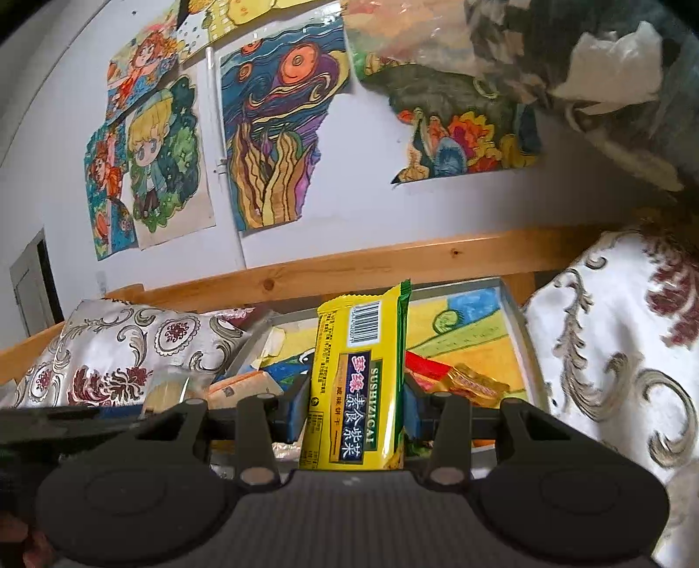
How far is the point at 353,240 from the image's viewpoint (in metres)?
0.510

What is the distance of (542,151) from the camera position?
384 mm

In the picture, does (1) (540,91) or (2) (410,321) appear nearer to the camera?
(1) (540,91)

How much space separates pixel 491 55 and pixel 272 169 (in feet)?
1.307

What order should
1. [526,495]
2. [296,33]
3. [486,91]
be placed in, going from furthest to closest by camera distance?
[296,33]
[486,91]
[526,495]

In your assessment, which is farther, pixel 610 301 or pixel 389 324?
pixel 610 301

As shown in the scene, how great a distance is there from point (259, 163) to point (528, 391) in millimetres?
522

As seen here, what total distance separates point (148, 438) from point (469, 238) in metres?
0.405

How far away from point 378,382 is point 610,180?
19.90 inches

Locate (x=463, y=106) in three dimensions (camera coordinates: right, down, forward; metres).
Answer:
(0.164, -0.293, 0.398)

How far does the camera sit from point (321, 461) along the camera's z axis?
112 mm

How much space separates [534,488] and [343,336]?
4.19 inches

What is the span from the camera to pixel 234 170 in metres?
0.525

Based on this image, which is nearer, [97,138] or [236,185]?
[236,185]

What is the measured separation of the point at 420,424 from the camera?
0.096m

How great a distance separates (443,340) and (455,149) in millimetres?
281

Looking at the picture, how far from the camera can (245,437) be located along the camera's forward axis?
70 mm

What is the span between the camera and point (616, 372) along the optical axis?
0.187 meters

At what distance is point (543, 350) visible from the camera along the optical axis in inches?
10.58

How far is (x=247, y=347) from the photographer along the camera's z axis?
446 millimetres

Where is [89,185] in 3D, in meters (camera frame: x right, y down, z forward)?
(-0.768, -0.345, 0.664)

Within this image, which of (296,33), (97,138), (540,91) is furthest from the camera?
(97,138)

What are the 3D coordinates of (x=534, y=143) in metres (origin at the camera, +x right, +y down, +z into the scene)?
(0.270, -0.237, 0.385)
